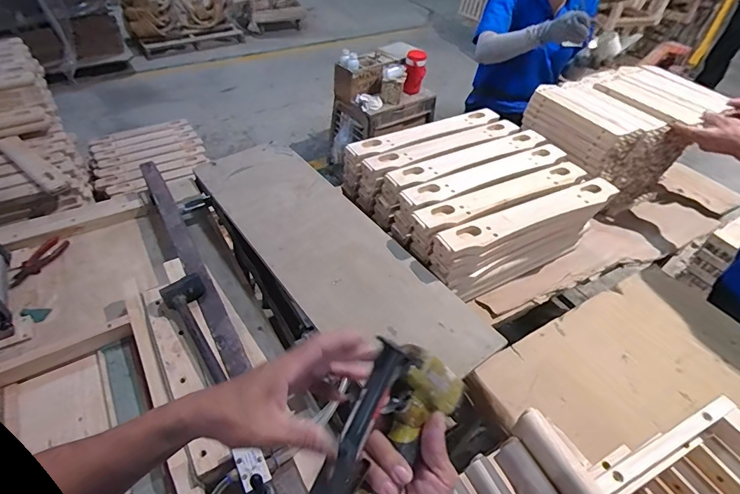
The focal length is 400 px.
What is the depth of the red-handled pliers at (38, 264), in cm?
98.4
